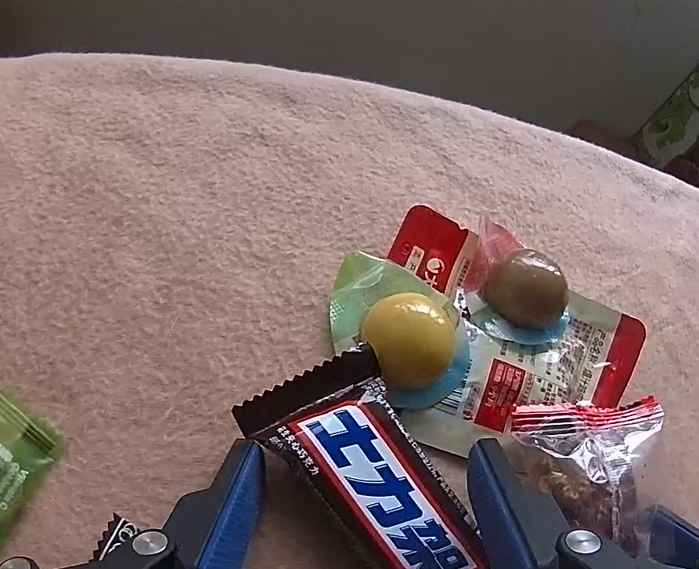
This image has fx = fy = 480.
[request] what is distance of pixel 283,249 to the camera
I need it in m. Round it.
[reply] about 0.16 metres
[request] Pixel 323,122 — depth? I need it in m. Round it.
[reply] about 0.19 metres
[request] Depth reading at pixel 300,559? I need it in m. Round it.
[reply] about 0.11 metres
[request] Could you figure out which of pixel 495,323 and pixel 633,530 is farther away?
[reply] pixel 495,323
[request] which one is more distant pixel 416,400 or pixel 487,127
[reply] pixel 487,127
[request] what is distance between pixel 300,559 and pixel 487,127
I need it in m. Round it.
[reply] about 0.20 metres
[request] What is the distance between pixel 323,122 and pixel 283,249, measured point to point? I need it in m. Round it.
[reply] about 0.07 metres
